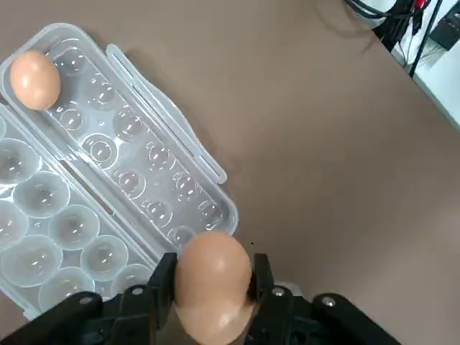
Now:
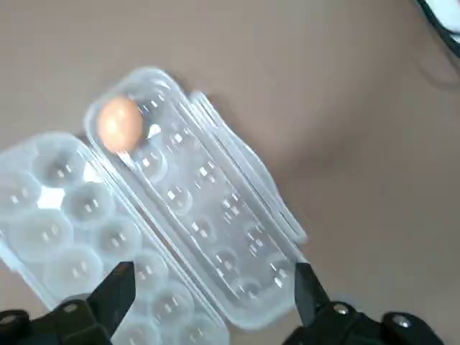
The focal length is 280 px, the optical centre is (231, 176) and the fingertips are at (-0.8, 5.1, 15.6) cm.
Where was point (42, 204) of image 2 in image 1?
out of view
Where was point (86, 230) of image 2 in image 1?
[12, 189]
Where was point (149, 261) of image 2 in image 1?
[79, 215]
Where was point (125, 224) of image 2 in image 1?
[54, 183]
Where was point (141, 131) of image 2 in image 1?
[59, 87]
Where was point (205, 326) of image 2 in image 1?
[143, 274]
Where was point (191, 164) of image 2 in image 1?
[114, 117]
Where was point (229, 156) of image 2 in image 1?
[148, 105]
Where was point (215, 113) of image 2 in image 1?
[130, 65]
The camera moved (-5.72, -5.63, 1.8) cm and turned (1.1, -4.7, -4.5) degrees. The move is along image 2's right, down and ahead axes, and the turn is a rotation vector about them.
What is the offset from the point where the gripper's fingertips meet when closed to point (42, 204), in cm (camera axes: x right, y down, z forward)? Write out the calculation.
Match in image 1: out of view, so can't triangulate
Depth: about 28.0 cm
Right of the camera: about -19.2 cm
Down from the camera: about 2.8 cm
Offset = (right, down, depth) - fingertips = (-19.2, 2.8, 28.0) - (-0.8, 5.1, 15.6) = (-18.4, -2.3, 12.4) cm
Is that point where the fingertips would close? no
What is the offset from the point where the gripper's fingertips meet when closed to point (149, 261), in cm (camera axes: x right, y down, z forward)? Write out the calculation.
Match in image 1: (79, 215)
Lens distortion: small
Corrected for the turn = (79, 215) rotated by (-1.1, 4.7, 4.5) degrees = (105, 208)
Shift in y = 208 - 261 = -53 px
Pixels from centre = 208 - 176 = 32 px
Depth = (focal length * move down - pixels from centre * move ahead) / shift = (280 * (-5.63) - 32 * 1.8) / (-53) = (-1576.4 - 57.6) / (-53) = -1634 / (-53) = 30.8 cm
Right of the camera = (x - centre x) * depth / focal length = (149 - 231) * 30.8 / 280 = -9.0 cm
Down from the camera = (y - centre y) * depth / focal length = (261 - 176) * 30.8 / 280 = 9.3 cm
Offset = (right, down, depth) - fingertips = (-9.0, 9.3, 30.8) - (-0.8, 5.1, 15.6) = (-8.2, 4.2, 15.2) cm
Is that point where the fingertips would close? no
